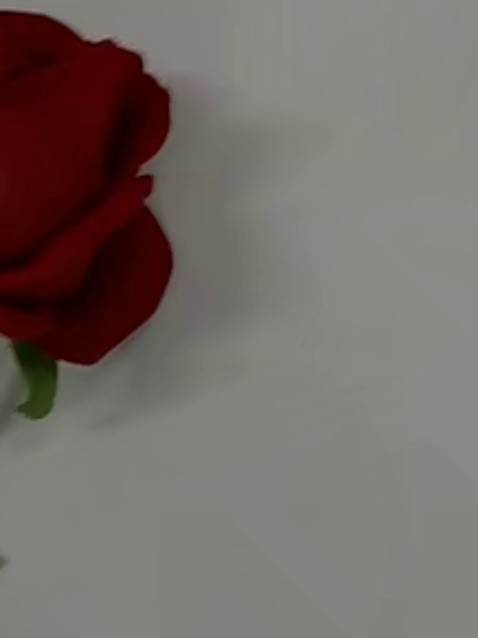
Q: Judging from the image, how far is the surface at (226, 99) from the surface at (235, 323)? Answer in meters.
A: 0.058 meters
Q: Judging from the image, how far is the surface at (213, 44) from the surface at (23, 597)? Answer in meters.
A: 0.156 meters
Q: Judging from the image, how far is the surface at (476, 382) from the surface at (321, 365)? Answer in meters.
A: 0.040 meters
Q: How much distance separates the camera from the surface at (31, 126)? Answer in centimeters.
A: 17.6 centimeters
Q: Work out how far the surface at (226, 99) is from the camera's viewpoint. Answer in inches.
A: 8.9 inches
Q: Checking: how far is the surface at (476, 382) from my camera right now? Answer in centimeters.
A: 21.5 centimeters
